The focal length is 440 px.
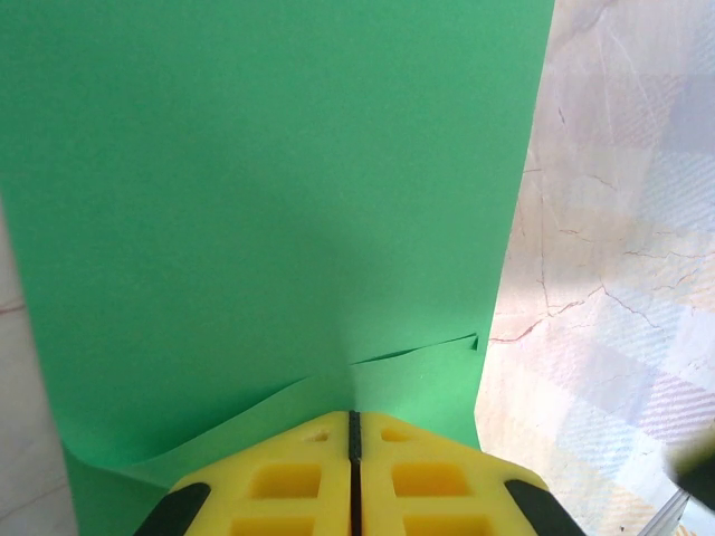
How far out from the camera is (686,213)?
0.624 feet

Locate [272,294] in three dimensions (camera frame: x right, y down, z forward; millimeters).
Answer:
(-13, 4, 72)

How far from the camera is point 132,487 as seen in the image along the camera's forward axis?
0.067m

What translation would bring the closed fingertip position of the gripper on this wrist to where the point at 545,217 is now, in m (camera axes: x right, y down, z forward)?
(0.051, -0.049, 0.024)

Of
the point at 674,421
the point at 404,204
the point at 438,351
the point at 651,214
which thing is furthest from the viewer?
the point at 674,421

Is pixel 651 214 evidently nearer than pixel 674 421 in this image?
Yes

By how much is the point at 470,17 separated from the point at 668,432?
363 millimetres

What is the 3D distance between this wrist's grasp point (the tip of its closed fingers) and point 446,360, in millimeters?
30

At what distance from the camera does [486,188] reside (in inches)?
3.84

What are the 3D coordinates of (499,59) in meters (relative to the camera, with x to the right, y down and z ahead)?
(0.030, -0.042, 0.087)

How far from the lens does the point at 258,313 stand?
0.072m

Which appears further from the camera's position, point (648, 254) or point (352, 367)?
point (648, 254)

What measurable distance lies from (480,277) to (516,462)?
0.092 m

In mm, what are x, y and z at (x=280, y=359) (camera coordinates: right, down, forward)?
(-12, 16, 77)

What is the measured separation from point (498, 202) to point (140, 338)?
0.080m

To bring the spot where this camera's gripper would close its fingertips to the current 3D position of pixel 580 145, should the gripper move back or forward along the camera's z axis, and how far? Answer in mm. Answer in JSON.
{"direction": "forward", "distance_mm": 24}

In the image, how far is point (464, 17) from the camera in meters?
0.078

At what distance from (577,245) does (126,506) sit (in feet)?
0.432

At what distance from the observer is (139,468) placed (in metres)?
0.067

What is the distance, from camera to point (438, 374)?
108mm

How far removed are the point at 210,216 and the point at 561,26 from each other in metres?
0.088

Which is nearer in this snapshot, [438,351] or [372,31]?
[372,31]

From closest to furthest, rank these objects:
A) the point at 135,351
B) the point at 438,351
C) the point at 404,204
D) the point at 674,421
1. the point at 135,351
2. the point at 404,204
3. the point at 438,351
4. the point at 674,421

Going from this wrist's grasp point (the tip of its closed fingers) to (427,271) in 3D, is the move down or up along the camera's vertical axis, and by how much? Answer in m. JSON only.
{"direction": "up", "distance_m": 0.035}

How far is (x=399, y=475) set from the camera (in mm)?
69

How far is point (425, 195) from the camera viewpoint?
0.284ft
